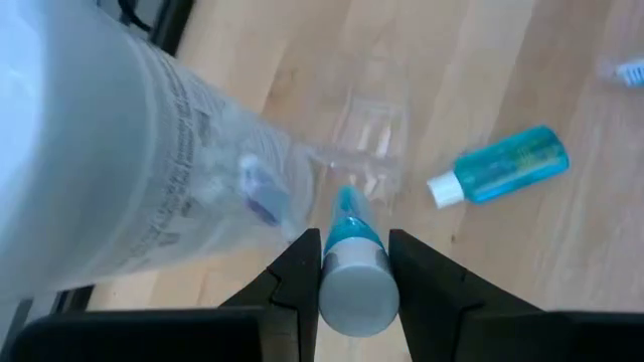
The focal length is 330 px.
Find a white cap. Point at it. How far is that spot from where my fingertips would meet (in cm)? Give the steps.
Where the fingertips would meet: at (354, 241), depth ~ 11.0 cm
White cap: at (444, 185), depth ~ 23.0 cm
Ahead = object depth - fingertip depth = 23.0 - 11.0 = 12.0 cm
Right of the fingertips ~ 7.4 cm
Down from the fingertips ~ -1.8 cm
Straight-line distance = sqrt(ahead**2 + right**2 + down**2) = sqrt(12.0**2 + 7.4**2 + (-1.8)**2) = 14.2 cm
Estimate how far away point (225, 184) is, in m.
0.144
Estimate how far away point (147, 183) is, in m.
0.102
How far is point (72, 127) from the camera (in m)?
0.079
